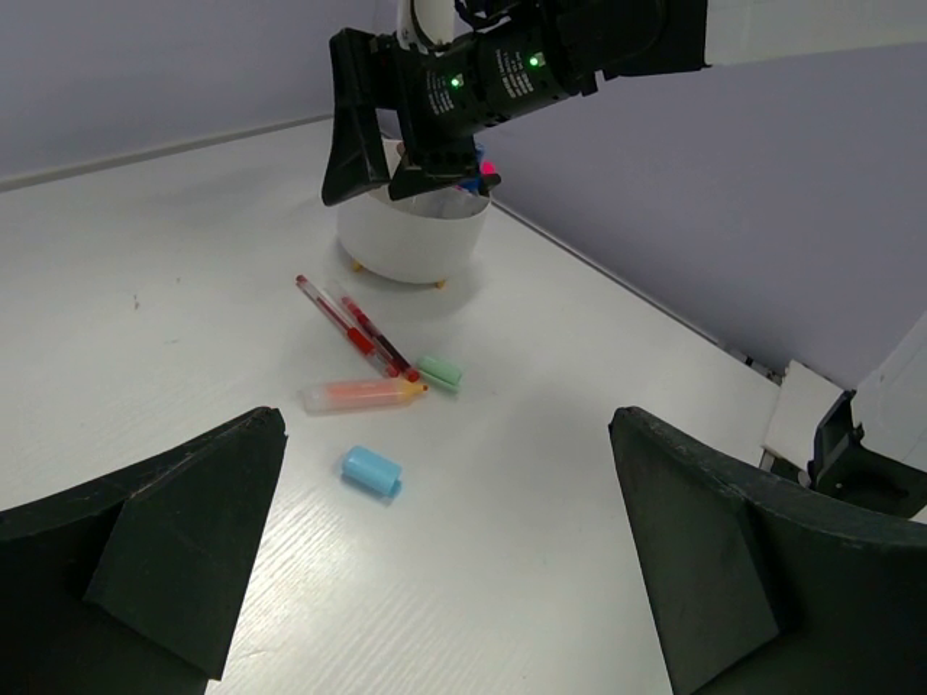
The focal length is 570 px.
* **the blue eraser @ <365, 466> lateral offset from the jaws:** left by 0.07 metres
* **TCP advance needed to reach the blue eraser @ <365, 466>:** 0.11 metres
